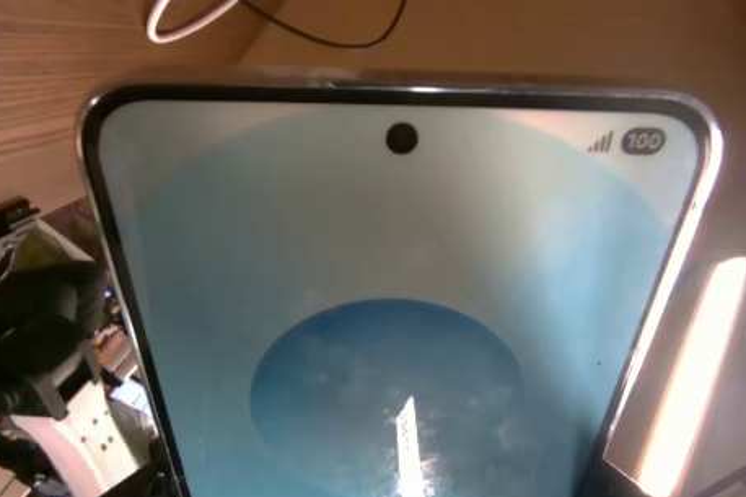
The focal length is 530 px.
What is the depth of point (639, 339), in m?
0.076
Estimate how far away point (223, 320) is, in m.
0.076
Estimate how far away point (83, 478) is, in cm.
49.5
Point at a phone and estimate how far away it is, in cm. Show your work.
Pixel: (398, 245)
Edges: (132, 333), (652, 333)
Size in pixels = 652 - 132 = 520 px
Physical size ≈ 7.5 cm
Depth = focal length * physical size / size in pixels = 530 * 7.5 / 520 = 7.6 cm
